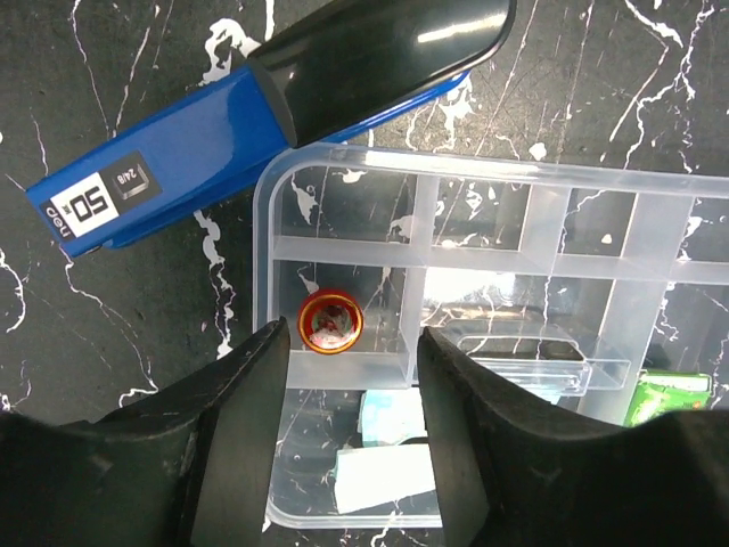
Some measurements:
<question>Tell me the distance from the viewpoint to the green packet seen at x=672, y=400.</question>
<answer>The green packet seen at x=672, y=400 appears at a camera distance of 18.6 cm.</answer>
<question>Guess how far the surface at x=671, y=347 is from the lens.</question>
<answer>The surface at x=671, y=347 appears at a camera distance of 20.1 cm.</answer>
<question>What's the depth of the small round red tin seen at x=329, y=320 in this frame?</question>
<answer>The z-distance from the camera to the small round red tin seen at x=329, y=320 is 17.2 cm.</answer>
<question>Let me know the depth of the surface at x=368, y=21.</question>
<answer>From the viewpoint of this photo, the surface at x=368, y=21 is 10.1 cm away.</answer>
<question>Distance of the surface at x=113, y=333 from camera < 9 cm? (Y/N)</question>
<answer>N</answer>
